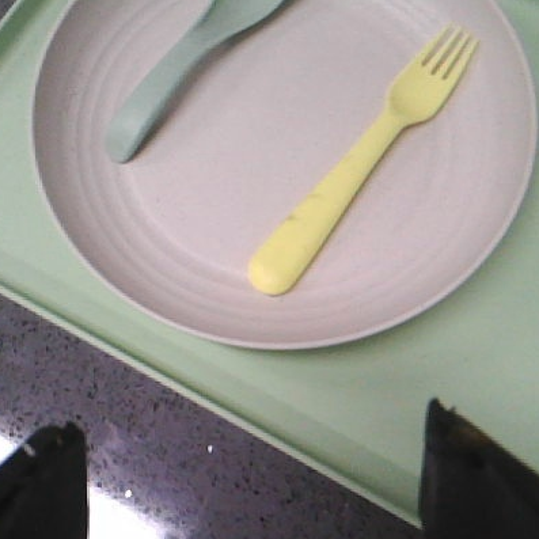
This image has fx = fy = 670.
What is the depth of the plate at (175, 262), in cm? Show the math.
True size ≈ 21.4 cm
Opposite edges: (38, 162), (531, 162)
Size in the image = 531 − 38 = 493 px
Depth = focal length × true size / size in the image = 670 × 21.4 / 493 = 29.1 cm
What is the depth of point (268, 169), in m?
0.320
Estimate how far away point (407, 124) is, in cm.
31.7
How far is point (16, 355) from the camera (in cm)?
30.4
